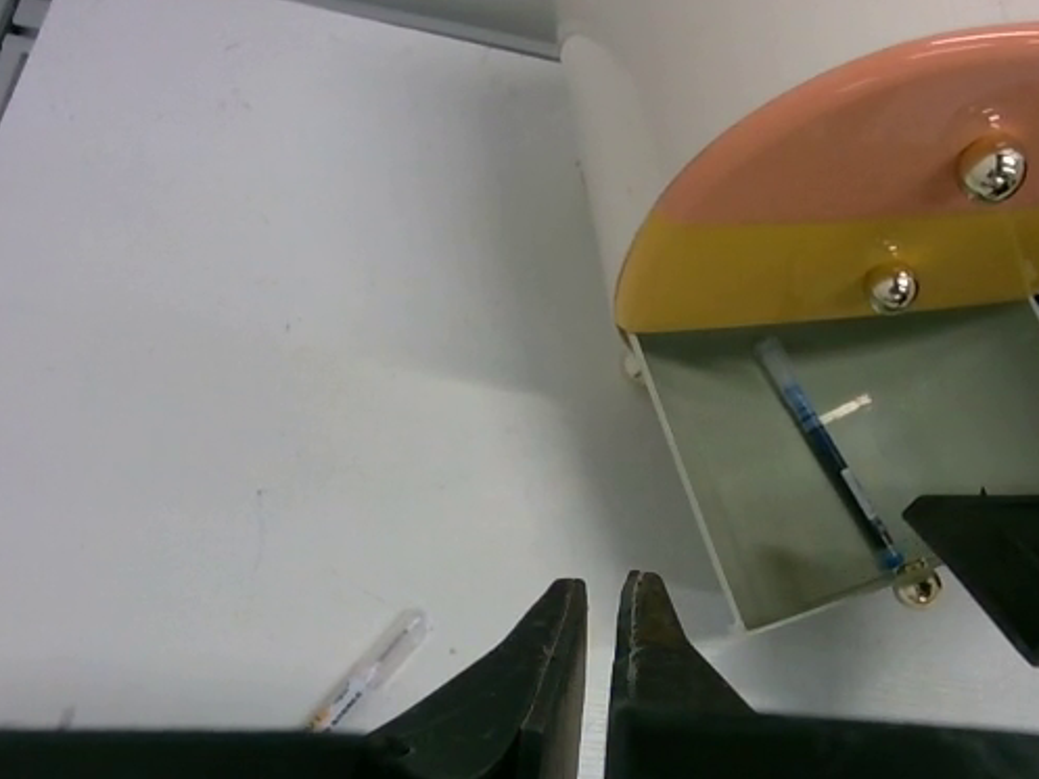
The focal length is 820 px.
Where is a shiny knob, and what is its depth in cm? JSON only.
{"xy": [994, 170], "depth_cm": 26.9}
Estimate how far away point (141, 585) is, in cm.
37.9
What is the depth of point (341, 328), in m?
0.435
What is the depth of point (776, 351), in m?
0.447
